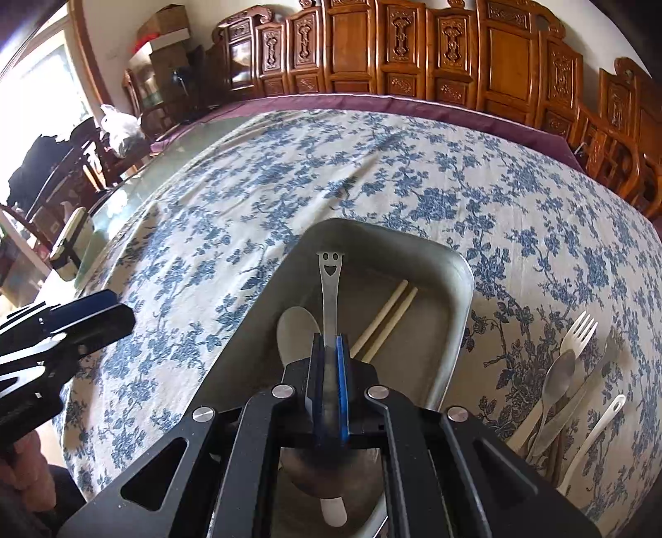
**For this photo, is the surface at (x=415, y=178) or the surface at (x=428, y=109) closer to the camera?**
surface at (x=415, y=178)

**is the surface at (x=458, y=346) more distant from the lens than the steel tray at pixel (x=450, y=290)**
nope

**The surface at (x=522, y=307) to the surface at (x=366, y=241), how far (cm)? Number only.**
15.2

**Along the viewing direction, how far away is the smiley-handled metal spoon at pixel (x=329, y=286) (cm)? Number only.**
15.0

